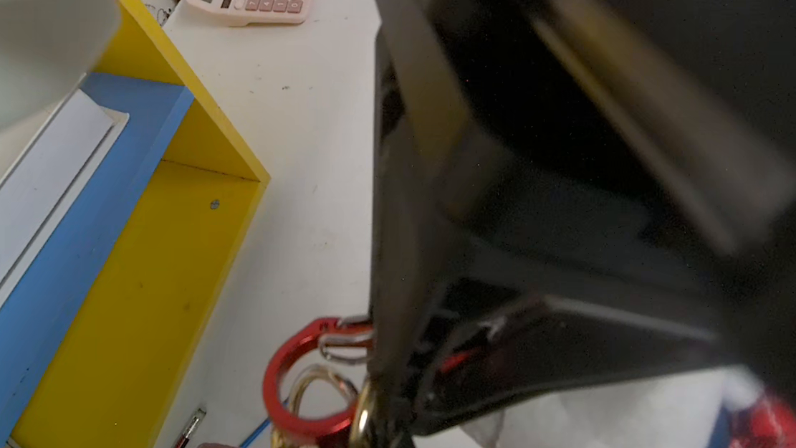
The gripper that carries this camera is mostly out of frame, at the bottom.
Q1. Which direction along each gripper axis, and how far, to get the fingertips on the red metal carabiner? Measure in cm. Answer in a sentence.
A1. The hand-frame displacement from the fingertips to the red metal carabiner is 1.2 centimetres to the left, 0.4 centimetres up and 0.1 centimetres back.

